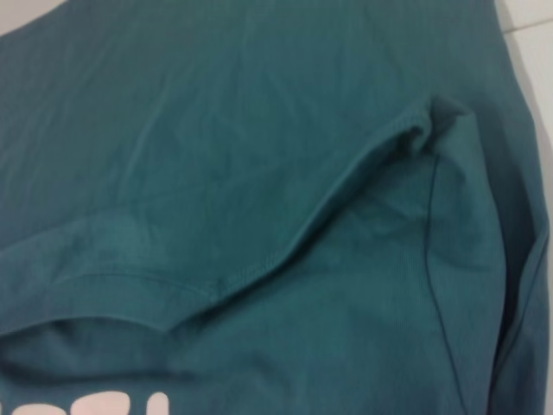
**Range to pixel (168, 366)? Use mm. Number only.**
267

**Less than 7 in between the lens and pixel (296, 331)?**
nope

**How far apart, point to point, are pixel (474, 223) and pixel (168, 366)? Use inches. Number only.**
6.5

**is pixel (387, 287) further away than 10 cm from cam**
yep

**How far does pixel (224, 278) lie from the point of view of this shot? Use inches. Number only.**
10.9

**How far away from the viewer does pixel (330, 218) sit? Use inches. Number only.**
10.5

